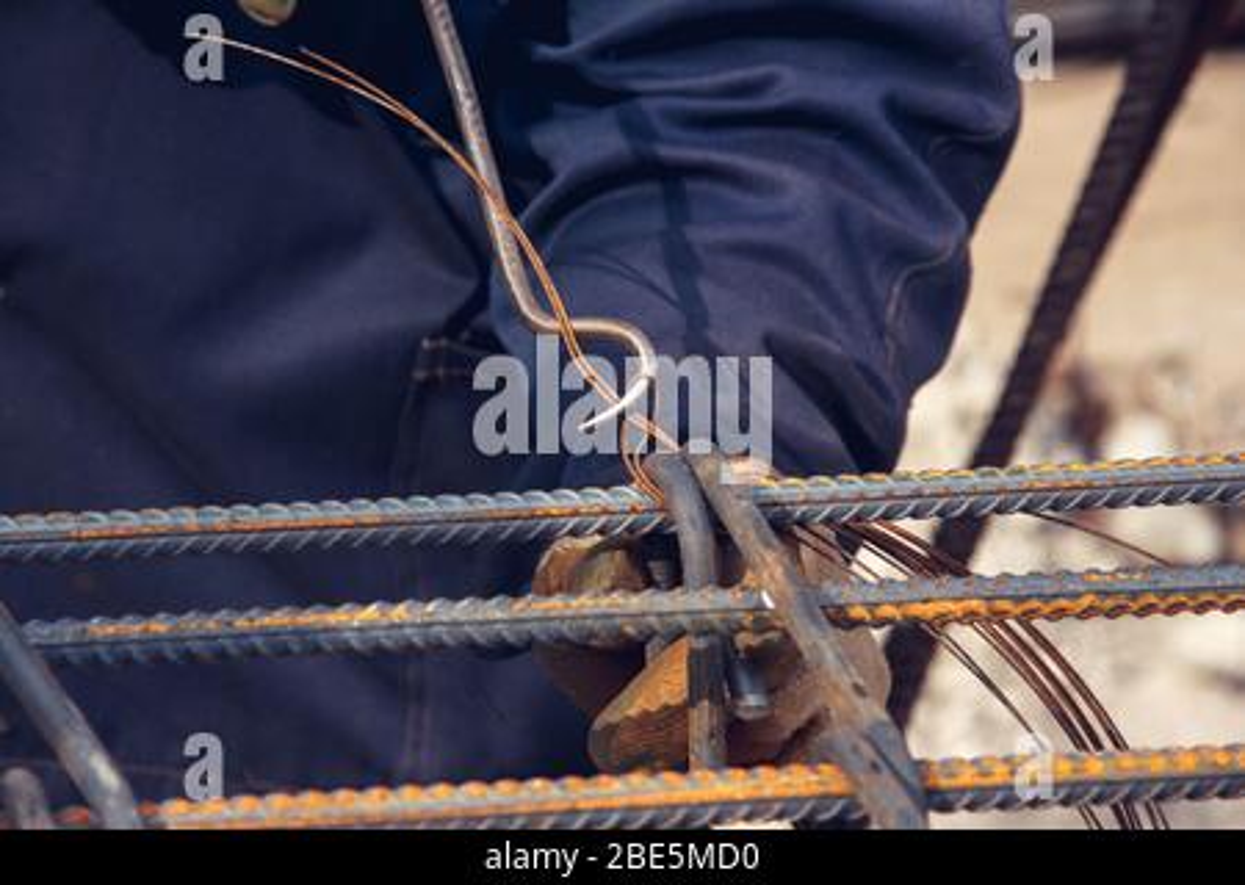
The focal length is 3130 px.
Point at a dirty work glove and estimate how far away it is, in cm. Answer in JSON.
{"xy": [659, 681], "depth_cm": 100.3}
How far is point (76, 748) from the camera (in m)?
0.850
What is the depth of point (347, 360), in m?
1.252
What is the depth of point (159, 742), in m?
1.263
